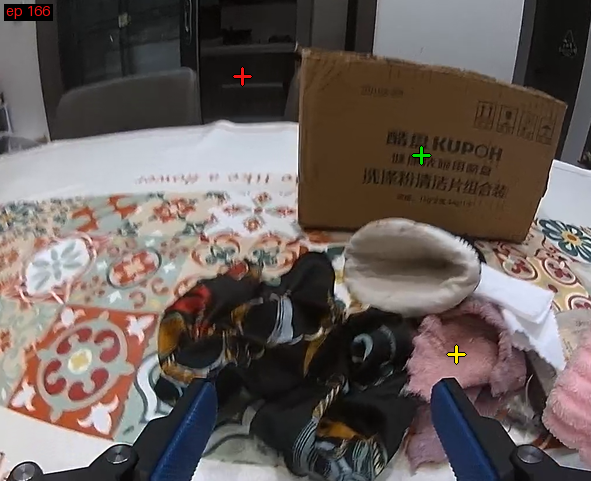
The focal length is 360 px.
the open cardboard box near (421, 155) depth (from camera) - 27.5 centimetres
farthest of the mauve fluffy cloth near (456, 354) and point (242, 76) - point (242, 76)
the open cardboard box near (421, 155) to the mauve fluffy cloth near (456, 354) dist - 16.5 centimetres
